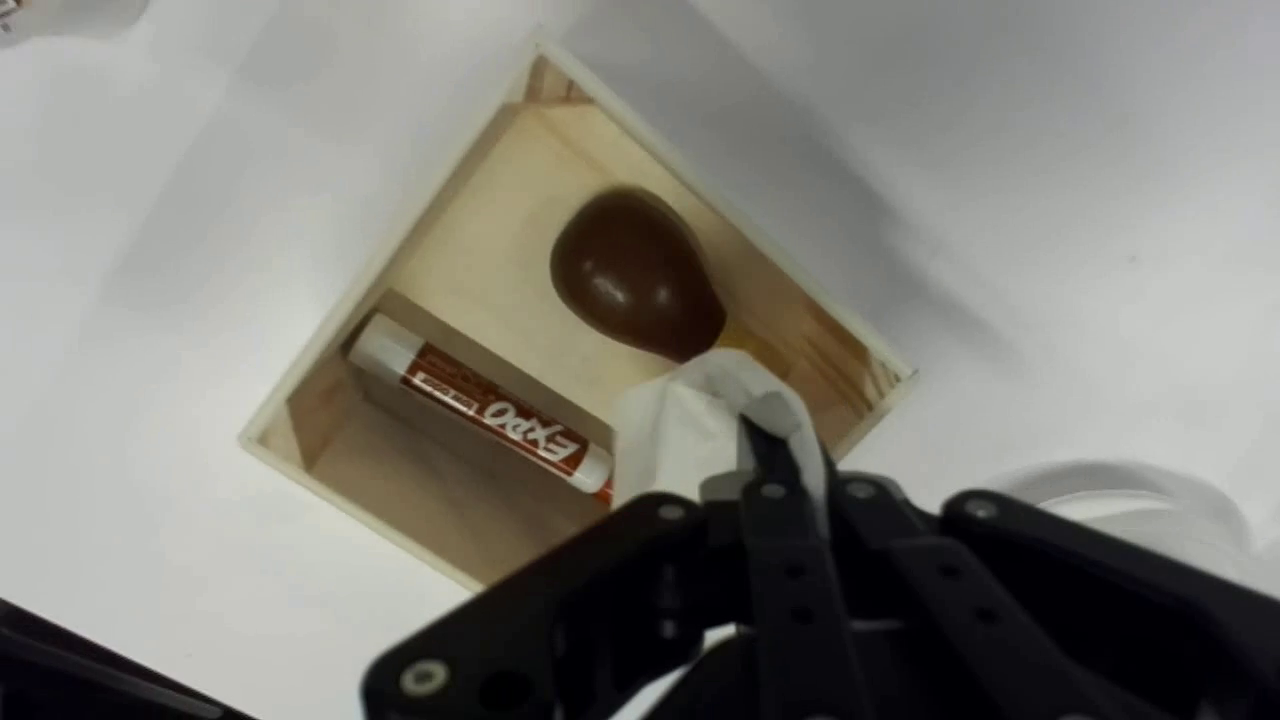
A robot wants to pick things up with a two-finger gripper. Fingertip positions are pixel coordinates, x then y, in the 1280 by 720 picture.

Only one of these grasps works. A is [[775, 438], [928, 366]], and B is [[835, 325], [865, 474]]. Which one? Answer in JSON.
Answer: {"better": "A", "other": "finger_hits_object"}

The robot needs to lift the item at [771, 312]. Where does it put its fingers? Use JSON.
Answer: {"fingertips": [[781, 244], [874, 466]]}

